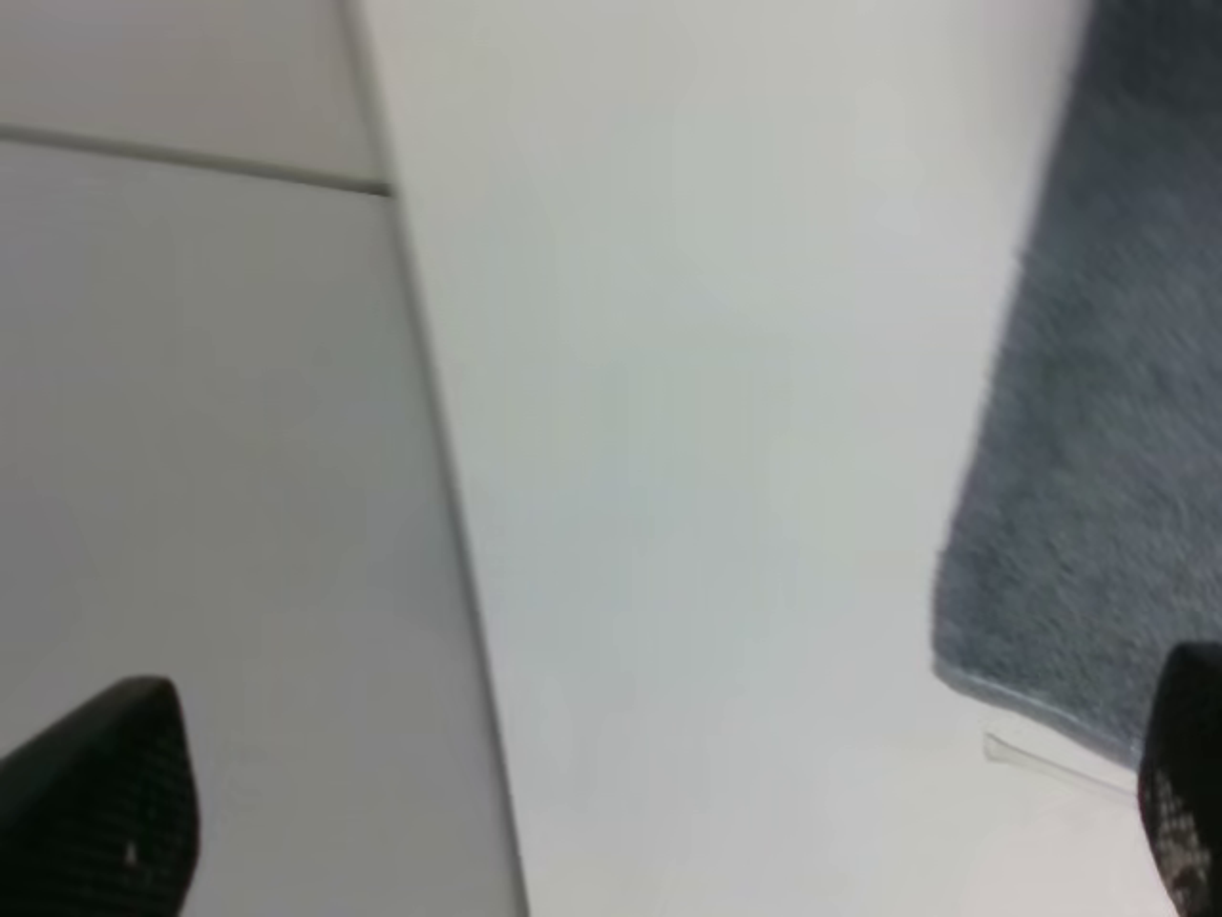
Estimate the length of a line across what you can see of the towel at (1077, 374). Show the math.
Actual span ≈ 12.6 cm
Opposite edges: (1077, 71), (1077, 738)
Span in pixels = 738 - 71 = 667 px
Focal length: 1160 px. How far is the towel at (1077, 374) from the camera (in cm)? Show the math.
Depth = focal length * actual span / span in pixels = 1160 * 12.6 / 667 = 21.9 cm
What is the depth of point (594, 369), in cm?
31.3
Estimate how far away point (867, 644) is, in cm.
26.0
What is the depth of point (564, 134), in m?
0.309
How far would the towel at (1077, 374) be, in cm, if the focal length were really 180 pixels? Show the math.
Depth = focal length * actual span / span in pixels = 180 * 12.6 / 667 = 3.4 cm
